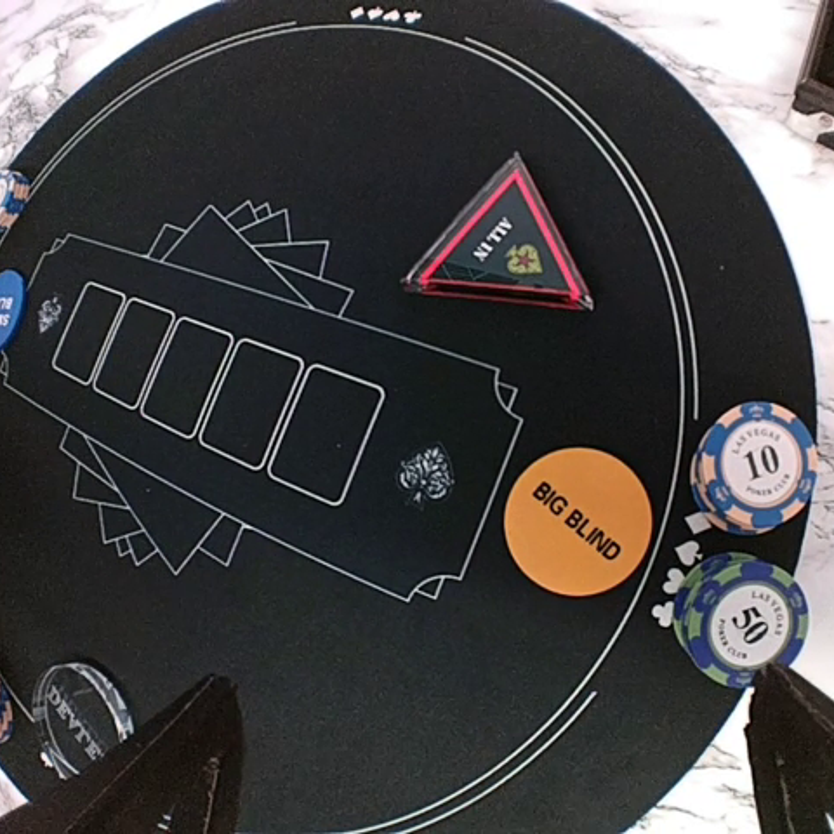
Taking depth into account, the red-edged triangle seen at [503, 251] and the orange BIG BLIND button seen at [577, 508] are 0.096 meters apart.
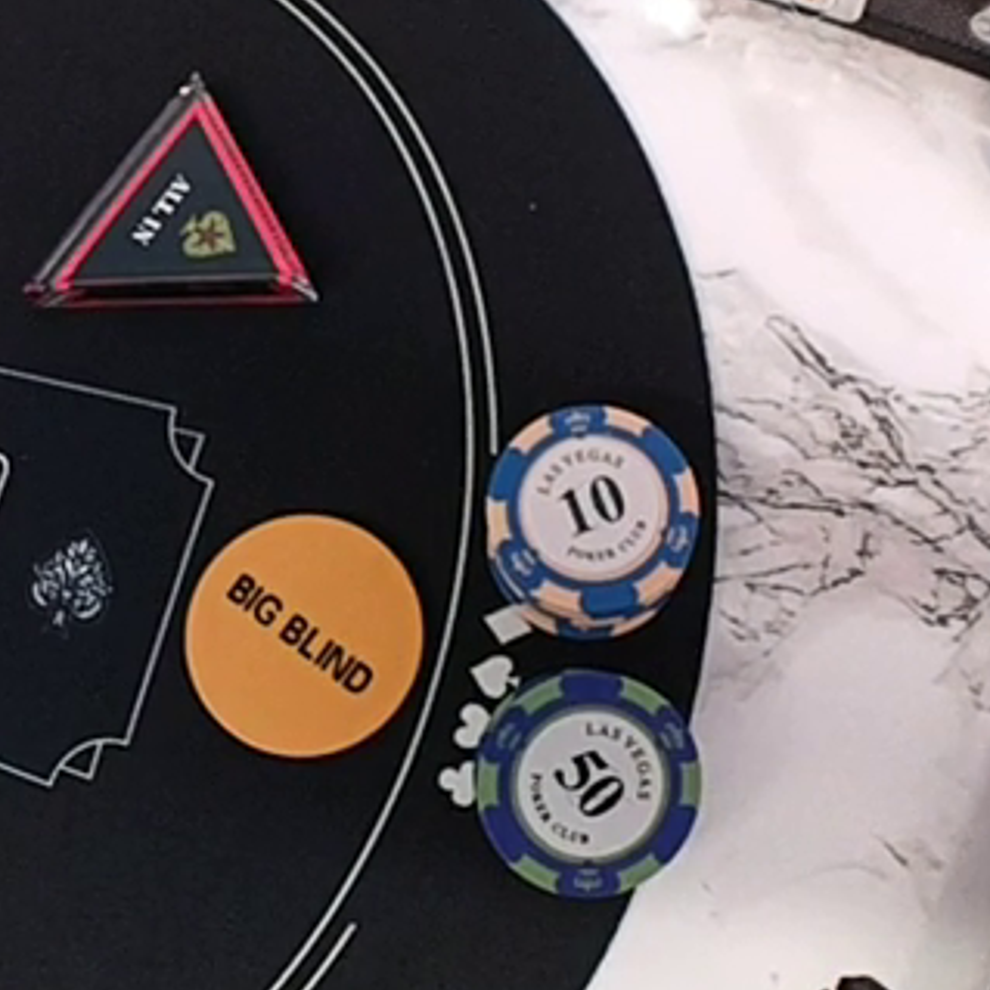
Taking depth into account, the red-edged triangle seen at [181, 228] and the orange BIG BLIND button seen at [305, 606] are 0.094 meters apart.
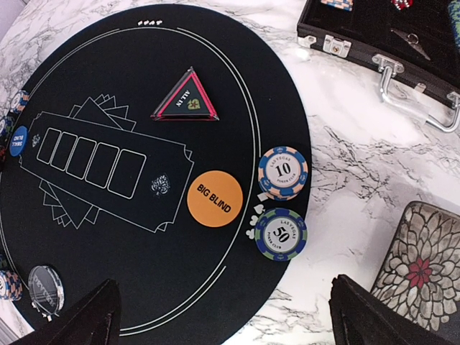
Taking depth into account, the red-edged triangle seen at [187, 102] and the orange BIG BLIND button seen at [214, 198] are 0.099 meters apart.
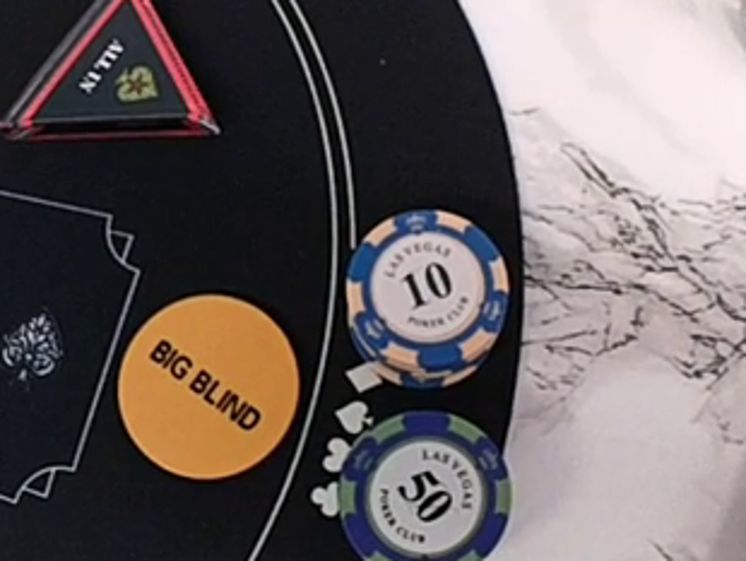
Taking depth into account, the orange BIG BLIND button seen at [210, 369] and the red-edged triangle seen at [119, 80] are 0.095 meters apart.
